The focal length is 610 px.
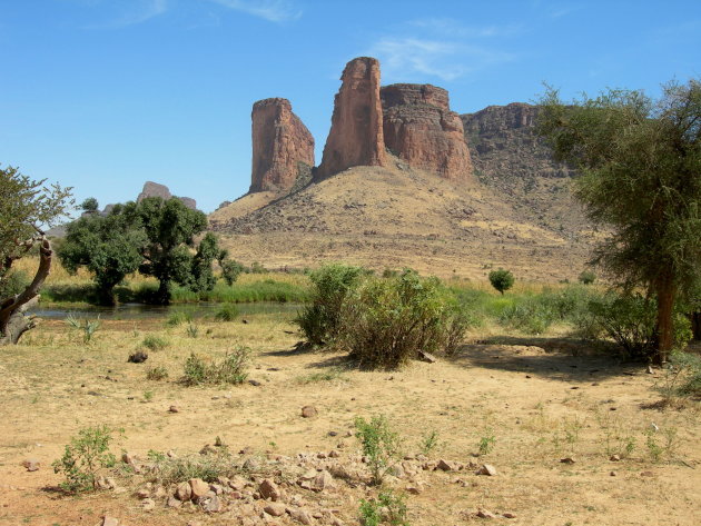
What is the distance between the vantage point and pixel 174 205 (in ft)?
109

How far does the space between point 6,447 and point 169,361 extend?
5.54m

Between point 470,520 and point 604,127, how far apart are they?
10.1m

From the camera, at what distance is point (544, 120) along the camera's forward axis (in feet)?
46.4

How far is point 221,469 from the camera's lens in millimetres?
4984

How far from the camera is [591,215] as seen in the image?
12719 millimetres

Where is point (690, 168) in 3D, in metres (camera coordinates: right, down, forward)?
(6.15, -1.71, 10.99)

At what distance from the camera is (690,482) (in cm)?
517

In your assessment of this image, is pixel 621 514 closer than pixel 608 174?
Yes

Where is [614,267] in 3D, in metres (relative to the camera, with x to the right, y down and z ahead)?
(5.25, 0.09, 12.09)

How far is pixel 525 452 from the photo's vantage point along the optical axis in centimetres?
634

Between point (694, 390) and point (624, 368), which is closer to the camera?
point (694, 390)

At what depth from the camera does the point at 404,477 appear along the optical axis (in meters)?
5.35

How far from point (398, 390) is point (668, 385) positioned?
13.0 ft

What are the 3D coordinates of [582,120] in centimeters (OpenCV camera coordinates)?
(503, -309, 1319)

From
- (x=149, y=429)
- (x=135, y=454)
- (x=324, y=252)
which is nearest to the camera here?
(x=135, y=454)

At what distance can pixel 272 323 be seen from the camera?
20.2m

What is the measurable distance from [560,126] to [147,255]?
993 inches

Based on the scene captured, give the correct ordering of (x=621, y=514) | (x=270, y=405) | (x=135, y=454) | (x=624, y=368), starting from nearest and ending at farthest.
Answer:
(x=621, y=514) → (x=135, y=454) → (x=270, y=405) → (x=624, y=368)

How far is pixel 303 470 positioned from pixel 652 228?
9.14 m

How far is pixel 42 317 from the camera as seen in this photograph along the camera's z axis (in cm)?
2314

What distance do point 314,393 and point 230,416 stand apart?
5.71 feet
